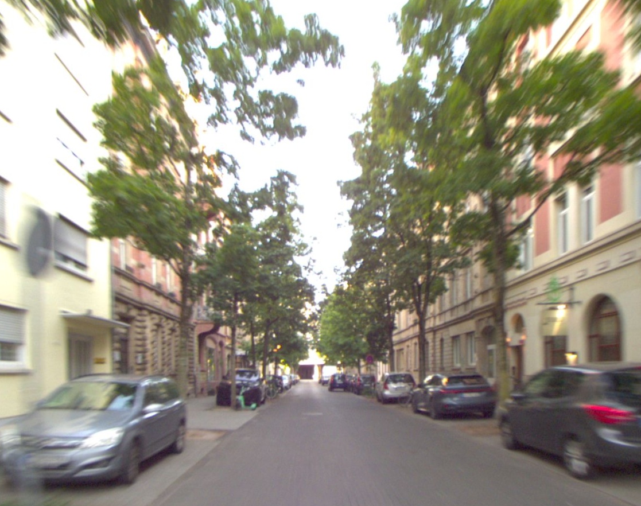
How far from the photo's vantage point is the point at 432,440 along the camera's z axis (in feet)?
37.0

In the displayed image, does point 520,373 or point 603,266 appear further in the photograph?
point 520,373

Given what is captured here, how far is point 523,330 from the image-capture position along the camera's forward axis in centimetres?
2024

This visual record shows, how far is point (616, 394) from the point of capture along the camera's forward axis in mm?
6441

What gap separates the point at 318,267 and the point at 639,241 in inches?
989

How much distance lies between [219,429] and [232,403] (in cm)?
705

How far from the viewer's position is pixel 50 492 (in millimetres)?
5598

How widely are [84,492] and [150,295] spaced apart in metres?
16.2

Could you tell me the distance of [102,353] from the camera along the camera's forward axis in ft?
54.3

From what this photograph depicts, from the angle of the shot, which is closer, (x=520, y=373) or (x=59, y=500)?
(x=59, y=500)

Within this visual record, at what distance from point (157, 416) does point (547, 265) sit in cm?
1509

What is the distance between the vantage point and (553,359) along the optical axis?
18.2 meters

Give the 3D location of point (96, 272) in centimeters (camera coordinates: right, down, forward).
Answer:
(-702, 68, 1639)

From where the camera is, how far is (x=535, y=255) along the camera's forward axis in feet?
64.9

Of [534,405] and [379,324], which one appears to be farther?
[379,324]

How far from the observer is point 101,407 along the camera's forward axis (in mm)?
8819

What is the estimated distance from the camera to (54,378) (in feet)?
42.6

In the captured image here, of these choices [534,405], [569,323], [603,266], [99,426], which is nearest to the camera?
[99,426]

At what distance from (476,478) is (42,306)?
10996mm

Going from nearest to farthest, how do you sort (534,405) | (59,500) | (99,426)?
(59,500)
(99,426)
(534,405)

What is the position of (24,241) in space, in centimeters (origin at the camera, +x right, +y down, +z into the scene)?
(-249, -7, 447)

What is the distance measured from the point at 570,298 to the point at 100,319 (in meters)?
14.9

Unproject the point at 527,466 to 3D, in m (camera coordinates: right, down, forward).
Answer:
(3.42, 3.50, 8.13)
